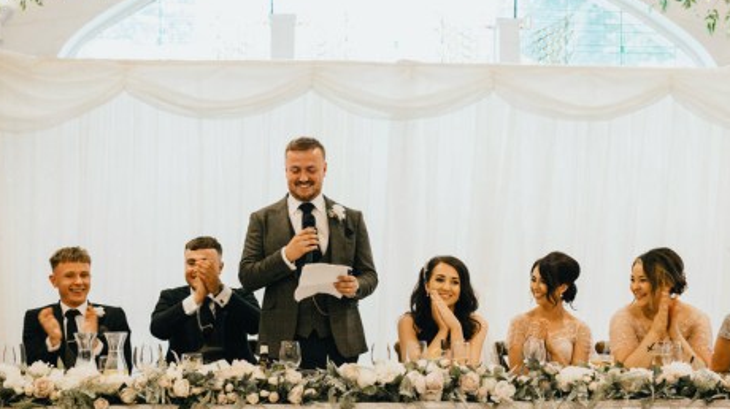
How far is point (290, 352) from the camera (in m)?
3.584
